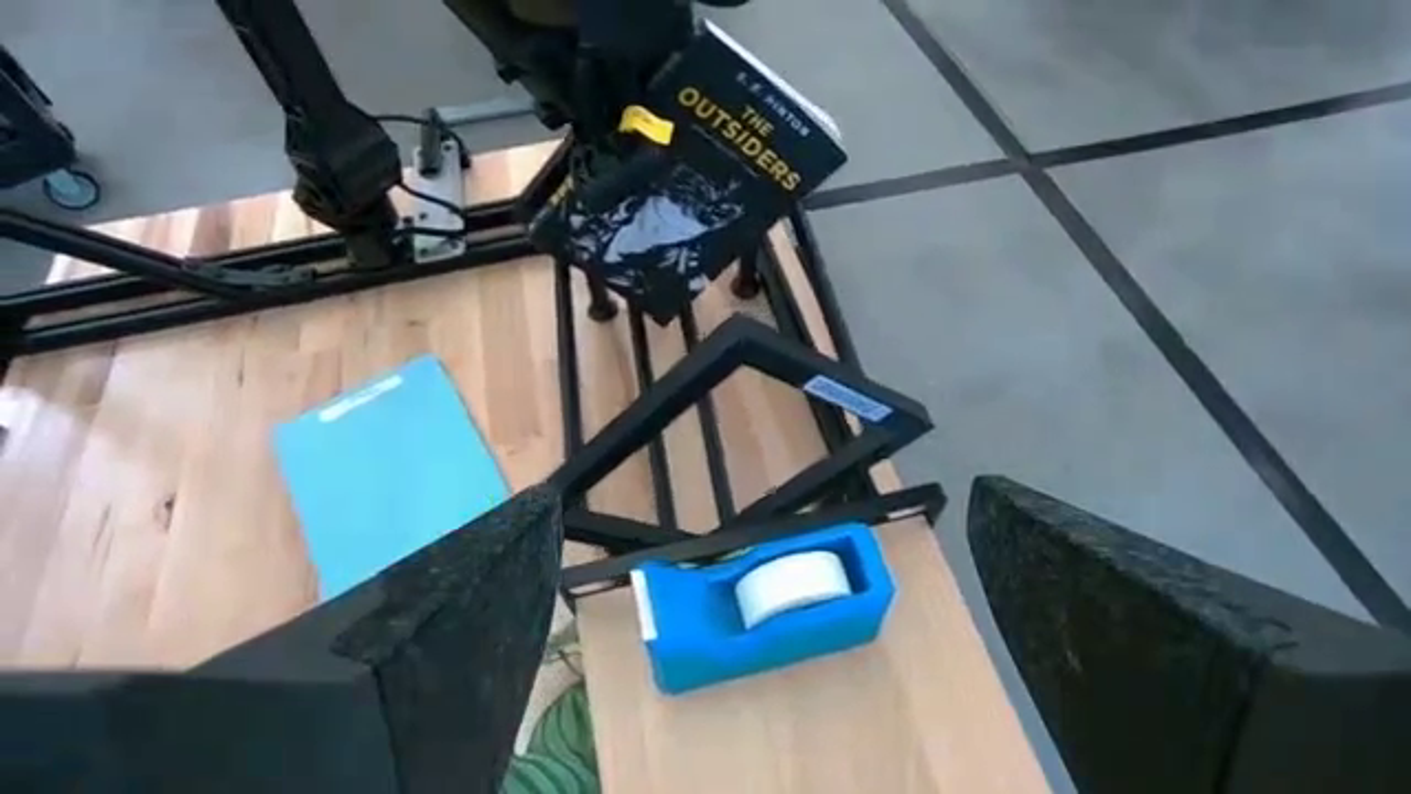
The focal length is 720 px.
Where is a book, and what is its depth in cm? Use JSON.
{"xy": [653, 217], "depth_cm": 54.4}
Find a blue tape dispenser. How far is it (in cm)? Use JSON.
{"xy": [741, 616], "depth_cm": 35.0}
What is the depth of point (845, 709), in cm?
34.5
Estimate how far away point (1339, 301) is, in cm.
172.6
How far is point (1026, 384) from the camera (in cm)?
162.9
